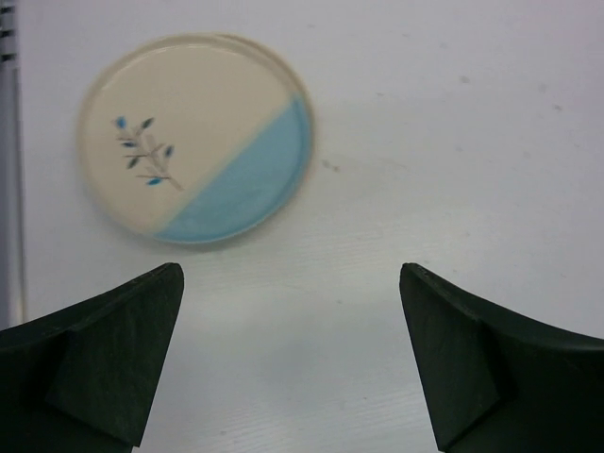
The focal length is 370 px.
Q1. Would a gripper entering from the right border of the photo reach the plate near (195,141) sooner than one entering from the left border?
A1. no

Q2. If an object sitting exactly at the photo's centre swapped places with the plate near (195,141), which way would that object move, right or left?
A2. left

